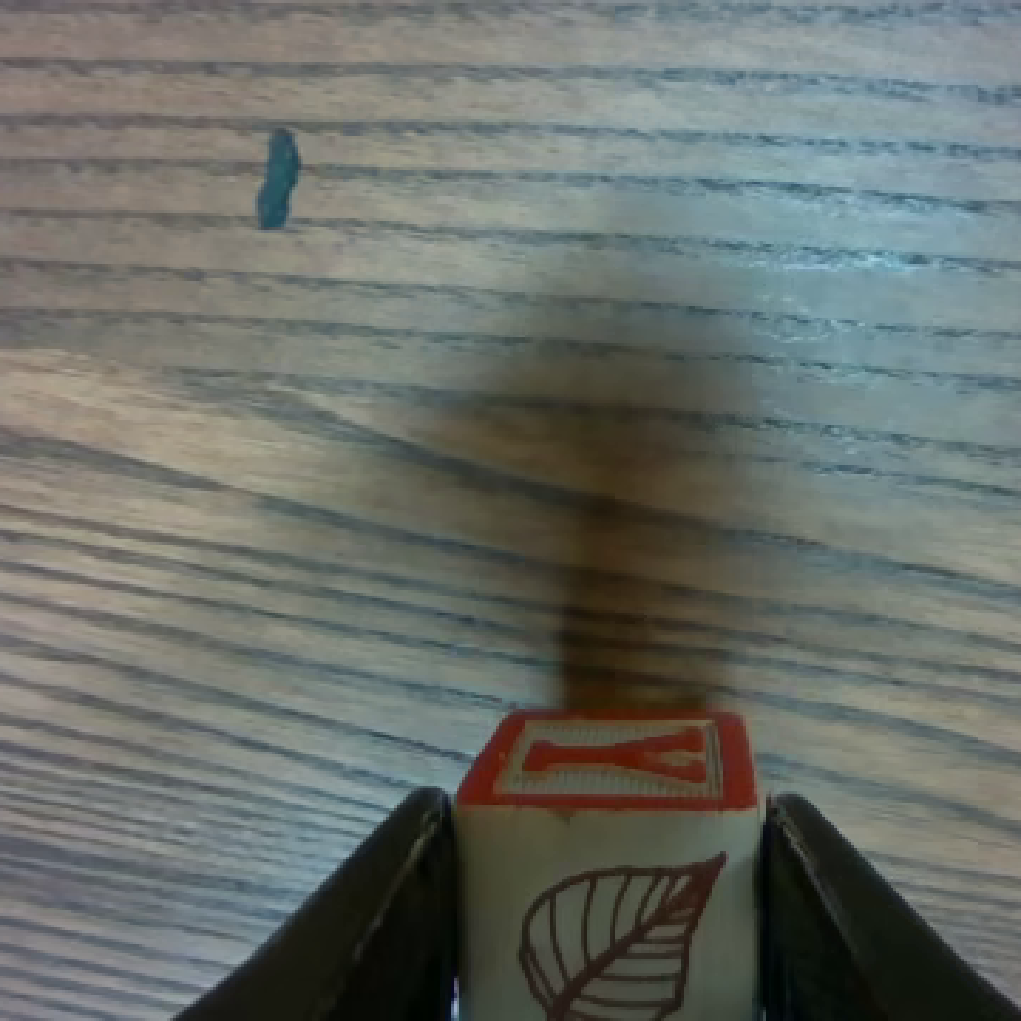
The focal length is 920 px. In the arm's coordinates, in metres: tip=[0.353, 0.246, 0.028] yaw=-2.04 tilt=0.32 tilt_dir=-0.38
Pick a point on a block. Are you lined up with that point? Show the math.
Block: at (605, 795)
Where the gripper would land: (605, 844)
Gap right in the image ≈ 0.000 m
Gap up in the image ≈ 0.007 m
Image right, in the arm's axes = (cos(yaw), sin(yaw)) = (cos(-2.04), sin(-2.04)) = (-0.452, -0.892)
Image up, in the arm's axes = (-sin(yaw), cos(yaw)) = (0.892, -0.452)
Move = gap right × image right + gap up × image up = 0.000 × (-0.452, -0.892) + 0.007 × (0.892, -0.452) = (0.006, -0.003) m
New position = tip + move = (0.353, 0.246) + (0.006, -0.003) = (0.359, 0.243) m
Length of the move = √(0.006² + (-0.003)²) = 0.007 m
Lined up (within 0.02 m)? 0.007 < 0.02, so yes
